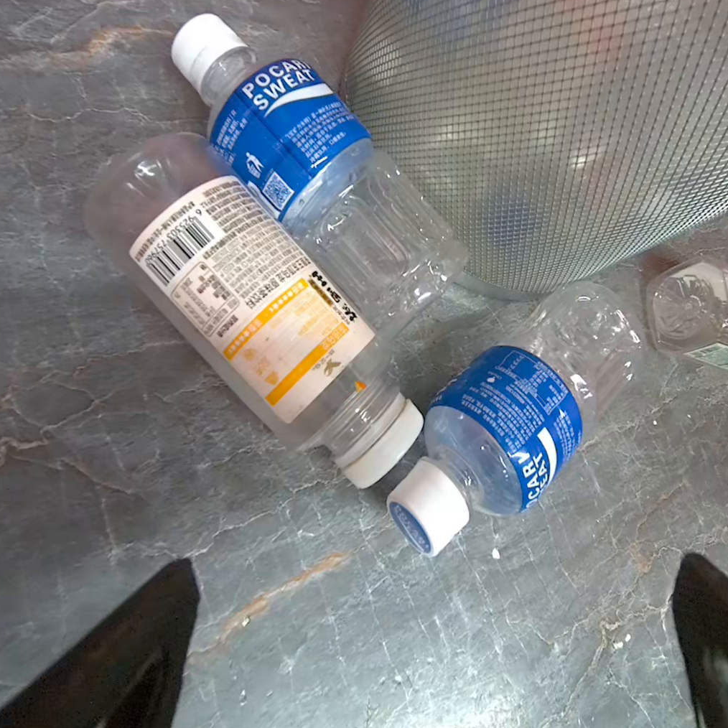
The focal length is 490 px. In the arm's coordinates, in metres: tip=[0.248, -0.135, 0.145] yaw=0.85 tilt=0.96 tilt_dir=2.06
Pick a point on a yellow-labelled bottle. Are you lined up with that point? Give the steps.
Yellow-labelled bottle: at (251, 298)
Where the gripper would land if it went straight down: (284, 561)
Error right in the picture ≈ -0.033 m
Error up in the picture ≈ 0.085 m
Picture right, in the arm's axes = (cos(yaw), sin(yaw)) = (cos(0.85), sin(0.85)) = (0.660, 0.751)
Picture up, in the arm's axes = (-sin(yaw), cos(yaw)) = (-0.751, 0.660)
Move = error right × picture right + error up × picture up = -0.033 × (0.660, 0.751) + 0.085 × (-0.751, 0.660) = (-0.086, 0.031) m
New position = tip + move = (0.248, -0.135) + (-0.086, 0.031) = (0.162, -0.104) m
Length of the move = √((-0.086)² + 0.031²) = 0.091 m
Lined up (within 0.02 m)? 0.091 ≥ 0.02, so no
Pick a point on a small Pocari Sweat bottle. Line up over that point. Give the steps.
Small Pocari Sweat bottle: at (503, 426)
Where the gripper would land if it went straight down: (284, 561)
Error right in the picture ≈ 0.072 m
Error up in the picture ≈ 0.048 m
Picture right, in the arm's axes = (cos(yaw), sin(yaw)) = (cos(0.85), sin(0.85)) = (0.660, 0.751)
Picture up, in the arm's axes = (-sin(yaw), cos(yaw)) = (-0.751, 0.660)
Move = error right × picture right + error up × picture up = 0.072 × (0.660, 0.751) + 0.048 × (-0.751, 0.660) = (0.011, 0.086) m
New position = tip + move = (0.248, -0.135) + (0.011, 0.086) = (0.259, -0.049) m
Length of the move = √(0.011² + 0.086²) = 0.087 m
Already lined up (within 0.02 m)? 0.087 ≥ 0.02, so no
